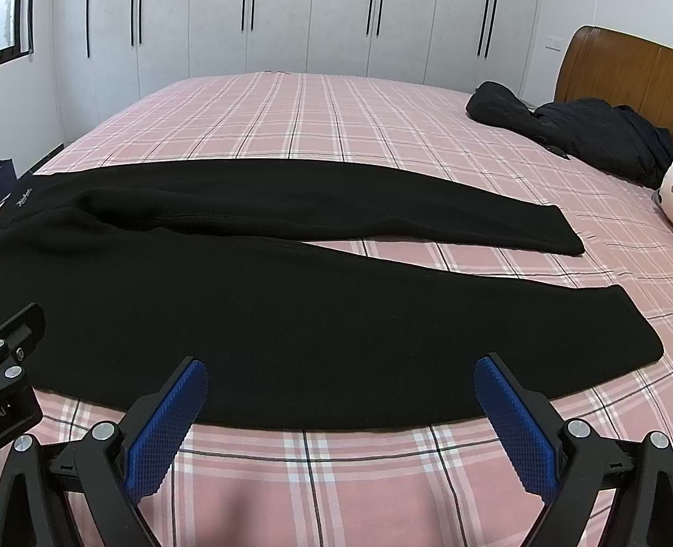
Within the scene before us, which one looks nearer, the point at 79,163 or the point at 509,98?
the point at 79,163

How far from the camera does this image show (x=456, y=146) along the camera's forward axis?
62.0 cm

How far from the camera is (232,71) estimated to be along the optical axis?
1.717 m

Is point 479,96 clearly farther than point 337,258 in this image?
Yes

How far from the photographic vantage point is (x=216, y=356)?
0.715 feet

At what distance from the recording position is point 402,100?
0.933 metres

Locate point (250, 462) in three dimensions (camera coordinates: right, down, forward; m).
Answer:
(-0.052, 0.112, 0.170)

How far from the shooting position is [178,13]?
139.4 cm

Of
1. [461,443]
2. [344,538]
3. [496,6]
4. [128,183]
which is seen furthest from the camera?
[496,6]

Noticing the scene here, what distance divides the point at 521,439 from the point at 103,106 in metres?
2.632

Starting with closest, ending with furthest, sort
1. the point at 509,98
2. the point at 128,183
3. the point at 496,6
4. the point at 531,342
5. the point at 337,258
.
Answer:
the point at 531,342 < the point at 337,258 < the point at 128,183 < the point at 509,98 < the point at 496,6

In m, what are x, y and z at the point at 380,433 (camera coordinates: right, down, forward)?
(0.027, 0.101, 0.193)

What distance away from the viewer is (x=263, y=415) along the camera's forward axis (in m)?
0.191

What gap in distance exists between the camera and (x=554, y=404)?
0.205 m

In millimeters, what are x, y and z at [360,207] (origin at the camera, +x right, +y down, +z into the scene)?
(28, -77, 382)

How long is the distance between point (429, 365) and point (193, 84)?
125.8 centimetres

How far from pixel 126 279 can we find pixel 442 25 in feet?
7.323

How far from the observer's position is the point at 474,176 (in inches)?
20.24

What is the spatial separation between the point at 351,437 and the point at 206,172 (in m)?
0.392

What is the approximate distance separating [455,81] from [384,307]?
2.191m

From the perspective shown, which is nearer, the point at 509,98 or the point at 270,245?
the point at 270,245

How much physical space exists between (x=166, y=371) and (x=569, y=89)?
2.061m

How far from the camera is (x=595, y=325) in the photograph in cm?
26.4
